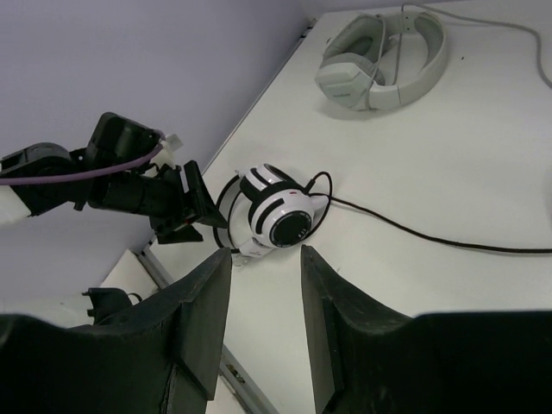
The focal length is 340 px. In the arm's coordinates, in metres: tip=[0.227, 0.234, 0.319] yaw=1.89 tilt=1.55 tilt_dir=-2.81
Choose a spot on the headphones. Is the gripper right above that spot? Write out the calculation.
Headphones: pixel (280, 212)
Spot straight below the gripper: (432, 380)
Offset right in the picture ≈ -0.119 m
Offset up in the picture ≈ 0.207 m
Picture right, in the arm's axes = (cos(yaw), sin(yaw)) = (cos(1.89), sin(1.89)) = (-0.314, 0.949)
Picture up, in the arm's axes = (-sin(yaw), cos(yaw)) = (-0.949, -0.314)
Move = offset right × picture right + offset up × picture up = -0.119 × (-0.314, 0.949) + 0.207 × (-0.949, -0.314) = (-0.159, -0.178) m
Goal = tip + move = (0.227, 0.234) + (-0.159, -0.178) = (0.068, 0.056) m
Length of the move = √((-0.159)² + (-0.178)²) = 0.239 m
Lined up (within 0.02 m)? 0.239 ≥ 0.02, so no
